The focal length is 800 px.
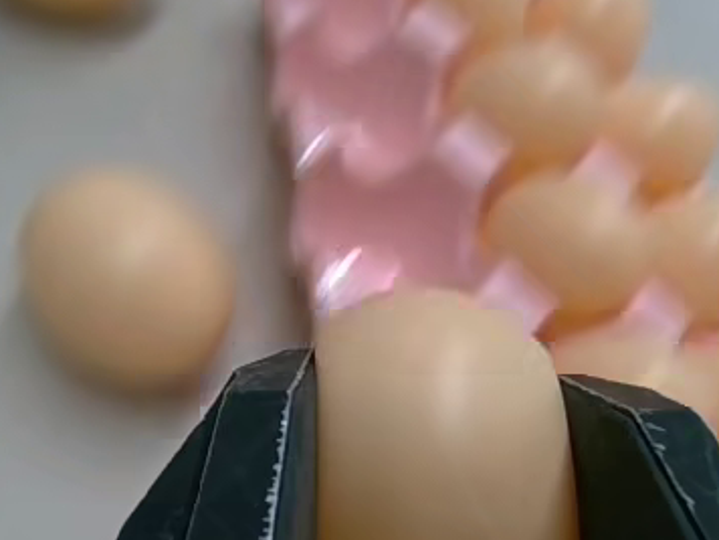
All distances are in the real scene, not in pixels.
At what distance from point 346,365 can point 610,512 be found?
0.113 ft

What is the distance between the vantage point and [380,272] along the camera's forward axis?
199mm

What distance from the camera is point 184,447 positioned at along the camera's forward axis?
0.243 feet

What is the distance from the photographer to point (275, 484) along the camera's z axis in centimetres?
6.7

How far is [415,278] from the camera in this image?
20.0 centimetres

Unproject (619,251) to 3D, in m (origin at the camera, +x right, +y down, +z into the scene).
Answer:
(0.066, -0.005, 0.203)

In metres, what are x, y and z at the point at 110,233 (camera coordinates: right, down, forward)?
(-0.051, -0.007, 0.166)

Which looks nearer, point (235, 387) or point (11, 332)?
point (235, 387)

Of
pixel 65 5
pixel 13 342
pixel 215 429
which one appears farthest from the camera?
pixel 65 5

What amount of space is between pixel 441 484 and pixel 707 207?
0.174 meters

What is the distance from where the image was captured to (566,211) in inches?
7.97

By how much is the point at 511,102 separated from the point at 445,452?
156 millimetres

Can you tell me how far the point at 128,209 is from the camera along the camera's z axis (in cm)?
16.9

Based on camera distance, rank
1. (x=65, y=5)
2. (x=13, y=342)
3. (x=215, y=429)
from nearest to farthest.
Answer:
(x=215, y=429) < (x=13, y=342) < (x=65, y=5)

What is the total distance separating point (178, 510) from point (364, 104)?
7.43 inches

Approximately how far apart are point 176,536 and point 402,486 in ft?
0.096

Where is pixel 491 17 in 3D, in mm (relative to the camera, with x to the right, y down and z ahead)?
(42, -79, 256)

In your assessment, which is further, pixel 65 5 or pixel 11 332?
pixel 65 5

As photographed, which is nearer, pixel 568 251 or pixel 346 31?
pixel 568 251

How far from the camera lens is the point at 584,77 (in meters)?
0.237

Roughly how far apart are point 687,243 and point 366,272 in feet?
0.305

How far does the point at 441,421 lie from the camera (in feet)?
0.286

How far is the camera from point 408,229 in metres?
0.208
